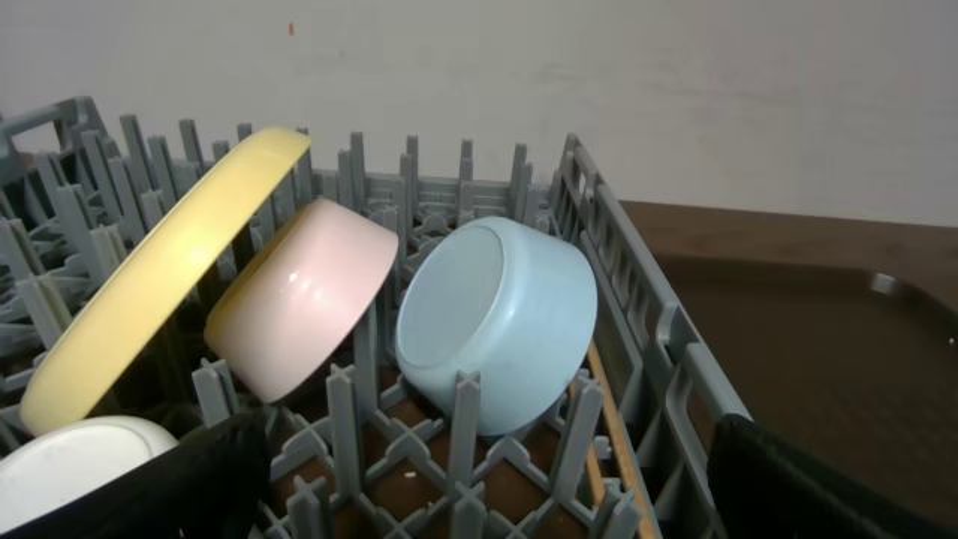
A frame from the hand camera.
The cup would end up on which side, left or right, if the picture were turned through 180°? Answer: Right.
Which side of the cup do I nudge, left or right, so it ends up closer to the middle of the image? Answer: Left.
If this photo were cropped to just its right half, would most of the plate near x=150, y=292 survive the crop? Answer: No.
